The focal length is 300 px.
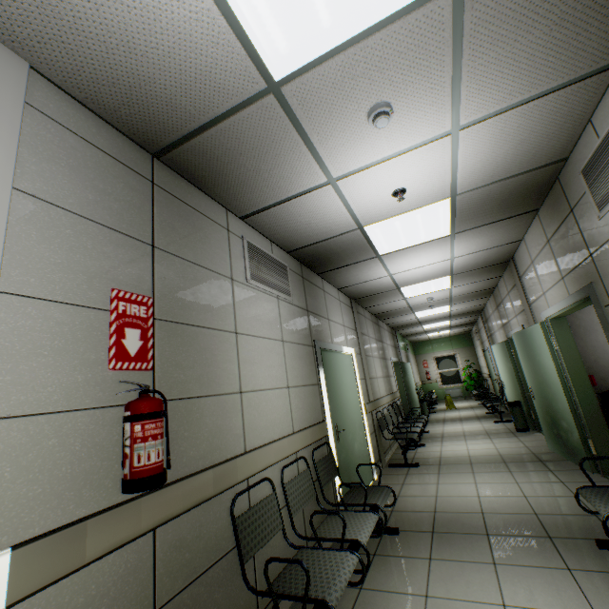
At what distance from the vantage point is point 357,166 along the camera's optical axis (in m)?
2.54

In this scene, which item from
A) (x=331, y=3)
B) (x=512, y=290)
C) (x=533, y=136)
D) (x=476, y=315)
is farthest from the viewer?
(x=476, y=315)

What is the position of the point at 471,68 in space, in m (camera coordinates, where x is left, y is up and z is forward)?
(-1.01, 1.43, 1.84)

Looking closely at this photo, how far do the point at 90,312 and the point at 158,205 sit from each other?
0.94 metres

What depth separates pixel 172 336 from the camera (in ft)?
6.41

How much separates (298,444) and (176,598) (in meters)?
1.53

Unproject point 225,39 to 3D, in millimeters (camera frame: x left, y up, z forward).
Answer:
(397, 1322, 1520)

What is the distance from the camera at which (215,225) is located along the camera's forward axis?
2.67 meters

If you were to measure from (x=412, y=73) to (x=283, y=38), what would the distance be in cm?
81

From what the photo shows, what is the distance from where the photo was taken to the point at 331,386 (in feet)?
13.9

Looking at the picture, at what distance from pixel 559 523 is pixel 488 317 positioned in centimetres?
731

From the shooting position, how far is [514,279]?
549 centimetres

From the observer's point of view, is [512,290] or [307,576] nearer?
[307,576]

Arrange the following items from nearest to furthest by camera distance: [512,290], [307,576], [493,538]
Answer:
[307,576], [493,538], [512,290]

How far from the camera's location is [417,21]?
1560 millimetres

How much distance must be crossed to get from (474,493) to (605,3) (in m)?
4.69

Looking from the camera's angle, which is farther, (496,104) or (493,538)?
(493,538)

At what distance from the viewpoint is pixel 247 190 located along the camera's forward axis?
2.65 metres

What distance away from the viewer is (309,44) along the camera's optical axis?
1594mm

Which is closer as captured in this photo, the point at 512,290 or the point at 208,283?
the point at 208,283

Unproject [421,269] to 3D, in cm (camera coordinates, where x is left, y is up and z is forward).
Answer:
(-203, 60, 529)

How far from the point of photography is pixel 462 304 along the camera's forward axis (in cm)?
863

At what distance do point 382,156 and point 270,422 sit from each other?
245cm
